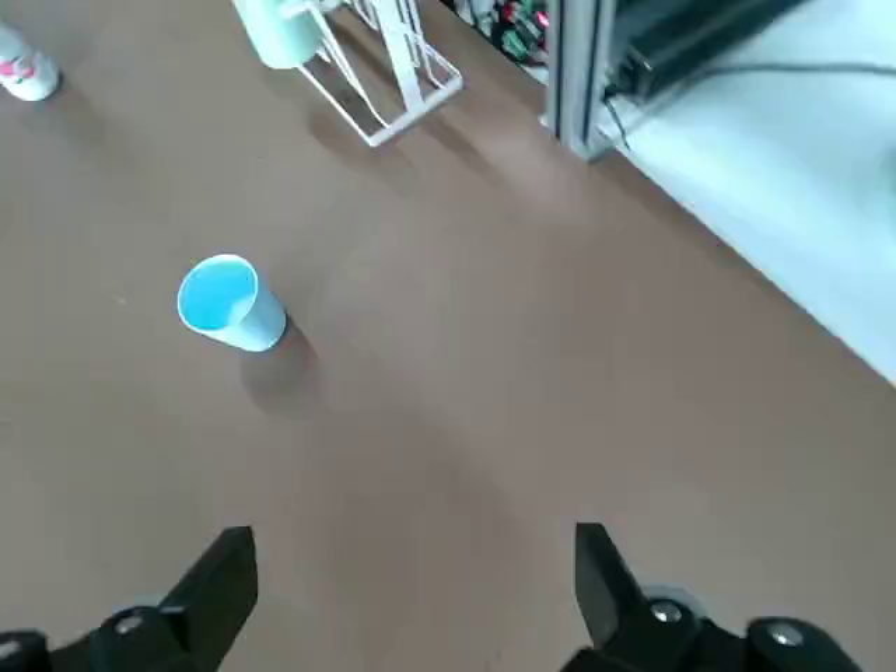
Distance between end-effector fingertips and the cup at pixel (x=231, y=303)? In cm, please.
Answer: 43.8 cm
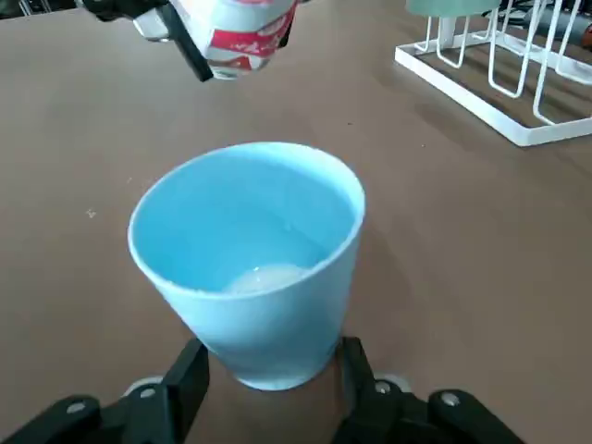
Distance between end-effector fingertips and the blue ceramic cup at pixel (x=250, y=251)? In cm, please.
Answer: 4.5 cm
